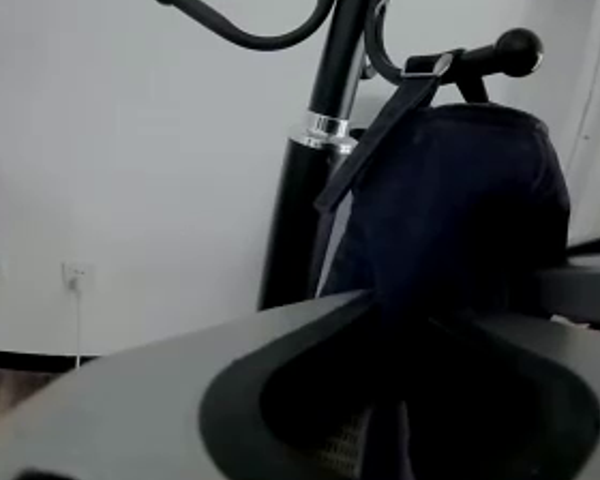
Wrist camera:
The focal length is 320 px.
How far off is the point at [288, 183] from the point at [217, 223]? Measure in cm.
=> 72.9 cm
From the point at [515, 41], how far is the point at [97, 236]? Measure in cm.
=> 94.4 cm
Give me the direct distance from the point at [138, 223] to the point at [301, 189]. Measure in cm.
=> 73.7 cm
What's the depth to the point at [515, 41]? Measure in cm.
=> 9.6 cm
